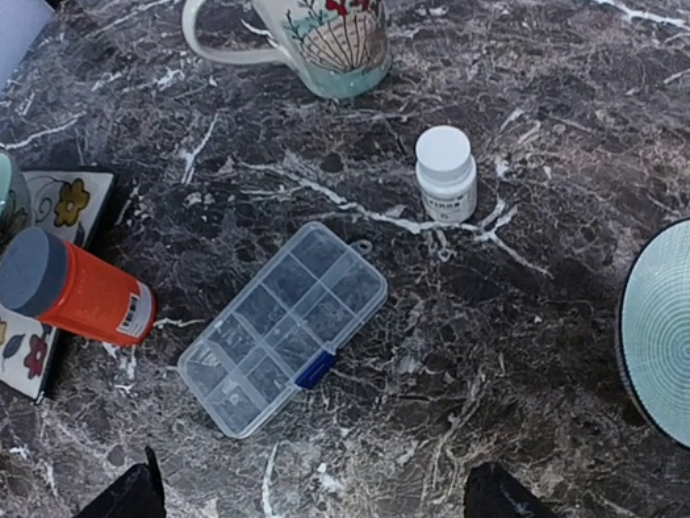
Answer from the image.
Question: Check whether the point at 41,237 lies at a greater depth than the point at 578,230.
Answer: No.

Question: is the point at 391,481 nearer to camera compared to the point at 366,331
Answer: Yes.

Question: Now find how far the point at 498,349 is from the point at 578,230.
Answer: 8.8 cm.

